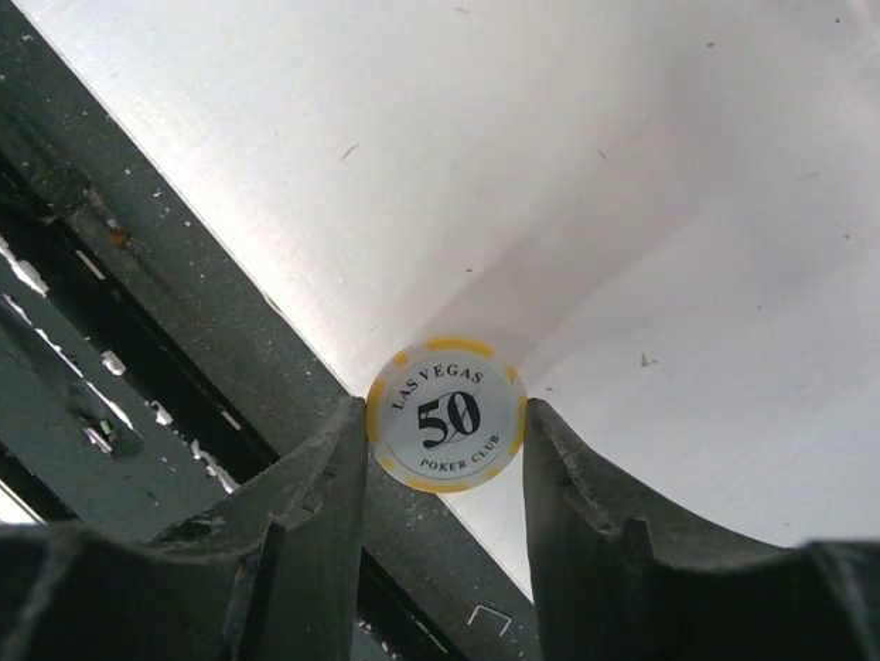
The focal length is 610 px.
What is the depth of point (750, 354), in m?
0.17
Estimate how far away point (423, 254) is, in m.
0.16
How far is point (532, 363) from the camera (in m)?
0.17
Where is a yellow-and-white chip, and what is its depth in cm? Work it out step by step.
Pixel: (447, 392)
Opposite edges: (446, 337), (446, 491)
Span in pixels = 491 - 337 = 154 px
True span ≈ 3.9 cm
Depth = focal length × true span / span in pixels = 610 × 3.9 / 154 = 15.4 cm
